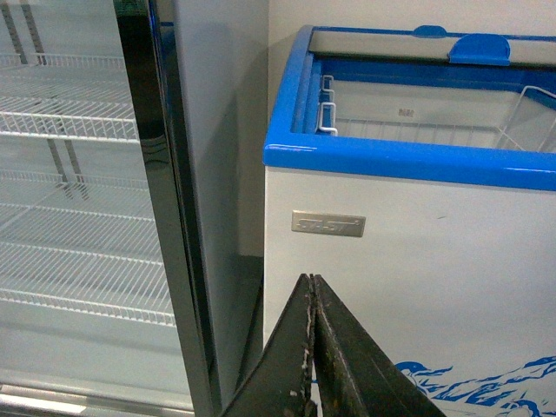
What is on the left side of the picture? It is an upright display fridge with empty wire shelves.
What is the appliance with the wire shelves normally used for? Keeping food and drinks cold
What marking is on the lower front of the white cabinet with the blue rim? It has a blue, wave-like design.
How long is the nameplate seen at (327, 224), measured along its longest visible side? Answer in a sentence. My estimate is 7.1 cm.
